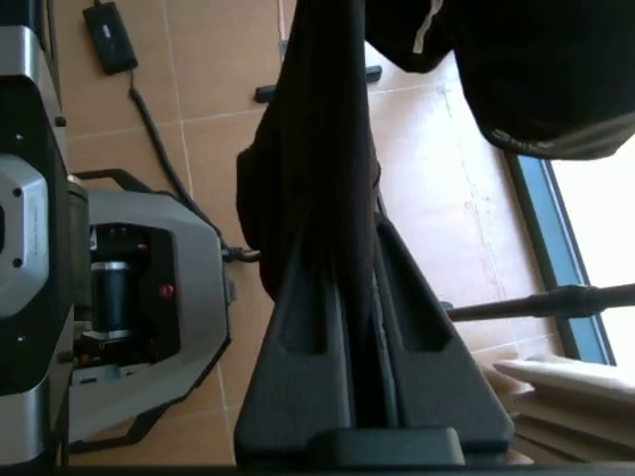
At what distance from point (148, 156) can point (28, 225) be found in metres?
0.920

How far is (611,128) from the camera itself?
48.9 cm

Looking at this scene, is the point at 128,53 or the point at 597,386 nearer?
the point at 597,386

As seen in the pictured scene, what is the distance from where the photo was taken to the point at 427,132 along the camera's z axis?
1306 millimetres

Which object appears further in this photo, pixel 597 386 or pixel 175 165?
pixel 175 165

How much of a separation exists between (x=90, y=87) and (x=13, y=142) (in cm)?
101.9

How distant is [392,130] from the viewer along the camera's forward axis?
4.278ft

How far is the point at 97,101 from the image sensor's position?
1236mm

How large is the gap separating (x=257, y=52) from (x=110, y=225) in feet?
2.322

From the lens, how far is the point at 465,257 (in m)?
1.234

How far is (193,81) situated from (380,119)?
22.66 inches

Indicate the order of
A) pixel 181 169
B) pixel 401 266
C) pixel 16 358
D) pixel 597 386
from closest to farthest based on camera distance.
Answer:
pixel 401 266, pixel 16 358, pixel 597 386, pixel 181 169

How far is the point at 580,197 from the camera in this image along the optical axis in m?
1.257

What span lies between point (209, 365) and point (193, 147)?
638mm

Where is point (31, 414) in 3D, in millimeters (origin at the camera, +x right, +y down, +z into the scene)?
(-211, 130, 307)

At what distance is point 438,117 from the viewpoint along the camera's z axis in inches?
52.01

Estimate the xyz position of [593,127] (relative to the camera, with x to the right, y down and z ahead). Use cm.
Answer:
(31.5, -12.7, 48.7)

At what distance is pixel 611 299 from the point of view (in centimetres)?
36.0

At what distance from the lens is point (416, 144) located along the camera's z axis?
1.296m

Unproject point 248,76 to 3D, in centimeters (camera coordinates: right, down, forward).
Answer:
(-21.1, -48.9, 128.2)

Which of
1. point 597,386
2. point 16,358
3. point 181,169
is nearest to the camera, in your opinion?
point 16,358

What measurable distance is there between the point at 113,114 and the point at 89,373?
0.748 m

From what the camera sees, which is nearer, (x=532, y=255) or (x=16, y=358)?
(x=16, y=358)
